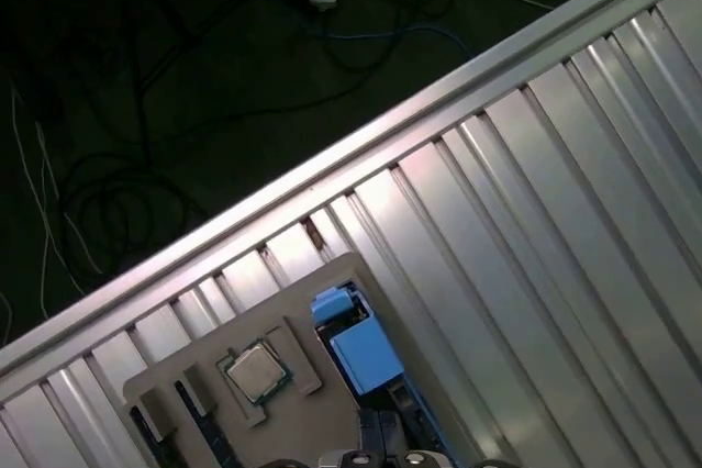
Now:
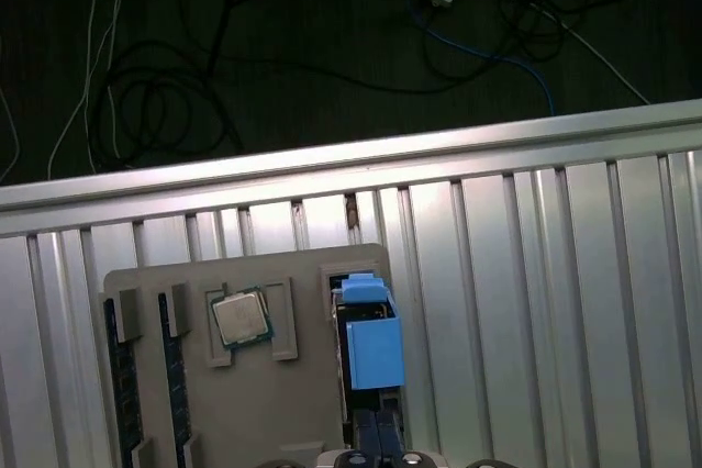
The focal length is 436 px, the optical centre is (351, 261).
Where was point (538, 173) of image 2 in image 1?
[463, 125]
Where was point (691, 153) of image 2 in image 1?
[591, 47]
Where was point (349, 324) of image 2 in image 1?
[332, 340]
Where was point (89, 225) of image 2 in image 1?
[89, 350]
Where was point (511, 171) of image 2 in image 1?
[438, 135]
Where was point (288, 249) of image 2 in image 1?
[273, 292]
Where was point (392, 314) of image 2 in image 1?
[367, 314]
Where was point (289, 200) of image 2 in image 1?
[254, 249]
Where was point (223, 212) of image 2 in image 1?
[201, 285]
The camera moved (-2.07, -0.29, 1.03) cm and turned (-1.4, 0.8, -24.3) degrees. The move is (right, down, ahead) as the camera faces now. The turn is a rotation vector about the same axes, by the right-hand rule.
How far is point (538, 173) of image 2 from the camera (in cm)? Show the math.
Same point in image 1: (463, 125)
Lens distortion: small
With the camera's turn undone = (463, 125) rotated by (1.4, -0.8, 24.3) degrees = (506, 171)
Disparity in x = 506 - 538 = -32 px
Pixels from centre = 506 - 351 = 155 px
Depth = (focal length * move right - pixels from centre * move ahead) / disparity = (436 * (-2.07) - 155 * 1.03) / (-32) = (-902.52 - 159.65) / (-32) = -1062.17 / (-32) = 33.2 cm
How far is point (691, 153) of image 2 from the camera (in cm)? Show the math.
Same point in image 1: (591, 47)
Lens distortion: small
With the camera's turn undone = (591, 47) rotated by (1.4, -0.8, 24.3) degrees = (654, 153)
Disparity in x = 654 - 691 = -37 px
Pixels from centre = 654 - 351 = 303 px
Depth = (focal length * move right - pixels from centre * move ahead) / disparity = (436 * (-2.07) - 303 * 1.03) / (-37) = (-902.52 - 312.09) / (-37) = -1214.61 / (-37) = 32.8 cm
